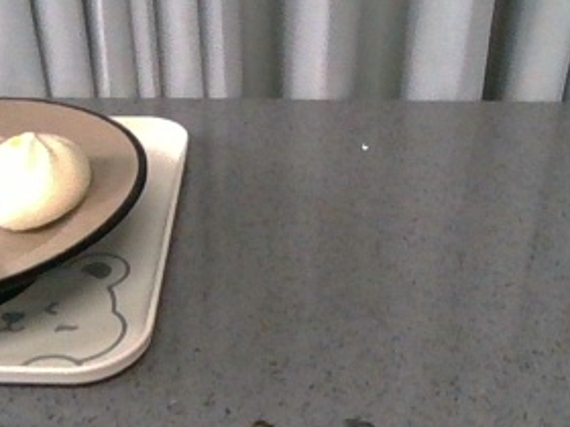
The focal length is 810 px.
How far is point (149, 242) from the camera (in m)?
0.462
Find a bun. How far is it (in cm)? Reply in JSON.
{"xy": [35, 181], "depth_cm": 40.7}
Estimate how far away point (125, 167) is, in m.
0.439
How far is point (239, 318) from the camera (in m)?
0.404
